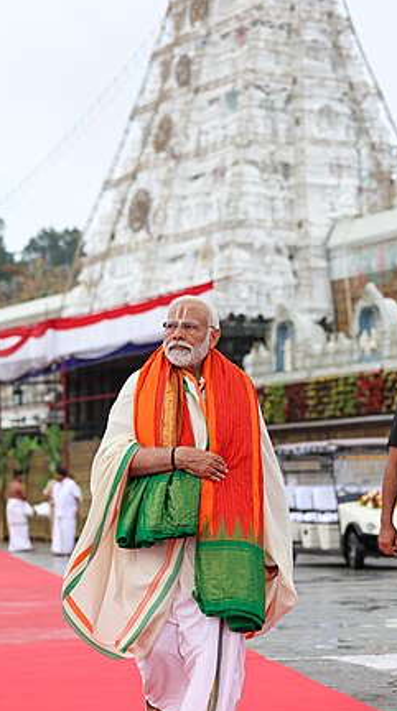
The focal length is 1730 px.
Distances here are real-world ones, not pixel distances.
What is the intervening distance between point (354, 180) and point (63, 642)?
34183 mm

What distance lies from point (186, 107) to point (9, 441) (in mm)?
14396

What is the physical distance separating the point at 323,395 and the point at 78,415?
42.4 feet

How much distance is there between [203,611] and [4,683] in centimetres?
346

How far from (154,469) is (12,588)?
13133 millimetres

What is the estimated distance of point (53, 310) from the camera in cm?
5549

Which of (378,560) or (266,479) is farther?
(378,560)

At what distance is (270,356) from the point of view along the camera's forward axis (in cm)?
3774

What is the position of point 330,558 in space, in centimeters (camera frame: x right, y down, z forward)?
(199, 307, 2613)

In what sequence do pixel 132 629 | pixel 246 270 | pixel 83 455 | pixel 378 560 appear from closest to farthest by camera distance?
pixel 132 629 < pixel 378 560 < pixel 83 455 < pixel 246 270

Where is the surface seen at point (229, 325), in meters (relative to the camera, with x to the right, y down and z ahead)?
(0.73, -0.71, 40.40)

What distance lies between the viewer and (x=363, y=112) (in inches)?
1821

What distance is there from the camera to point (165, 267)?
154 feet

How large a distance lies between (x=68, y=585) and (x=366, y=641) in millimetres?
5709

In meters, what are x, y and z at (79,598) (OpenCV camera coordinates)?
(-0.42, 0.87, 6.21)

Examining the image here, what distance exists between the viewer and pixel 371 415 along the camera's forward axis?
3165 centimetres

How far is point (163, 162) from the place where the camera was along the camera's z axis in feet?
159

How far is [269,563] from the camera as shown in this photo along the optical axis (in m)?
6.23

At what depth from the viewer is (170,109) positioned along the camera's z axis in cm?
4897

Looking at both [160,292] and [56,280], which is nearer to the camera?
[160,292]

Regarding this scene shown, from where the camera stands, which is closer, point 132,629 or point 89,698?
point 132,629

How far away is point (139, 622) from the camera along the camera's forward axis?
597 cm

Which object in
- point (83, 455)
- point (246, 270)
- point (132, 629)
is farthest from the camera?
point (246, 270)
